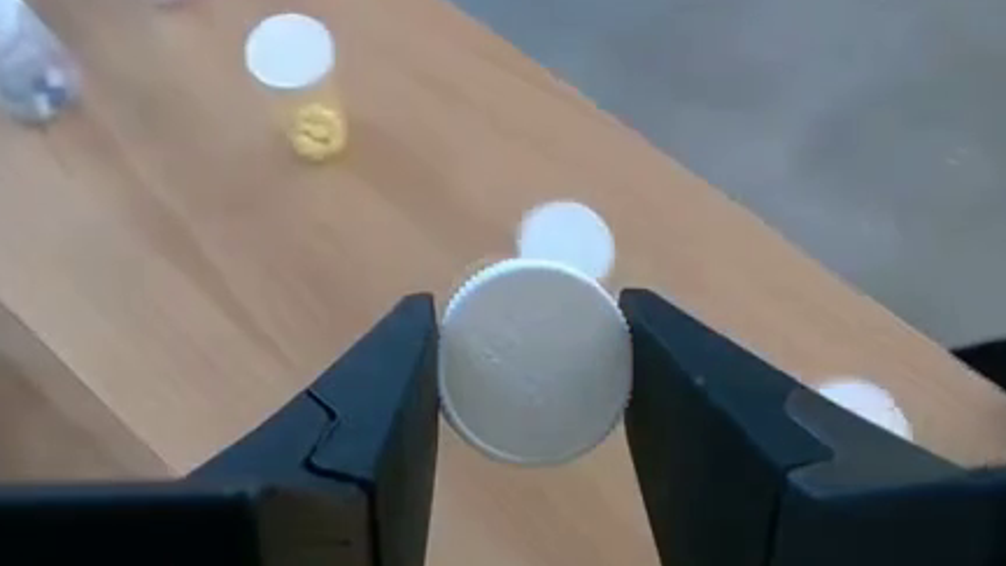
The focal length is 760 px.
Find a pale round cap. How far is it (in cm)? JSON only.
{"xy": [536, 348], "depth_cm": 9.9}
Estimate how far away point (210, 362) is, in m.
0.254
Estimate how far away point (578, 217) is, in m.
0.211
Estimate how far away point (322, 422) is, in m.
0.068
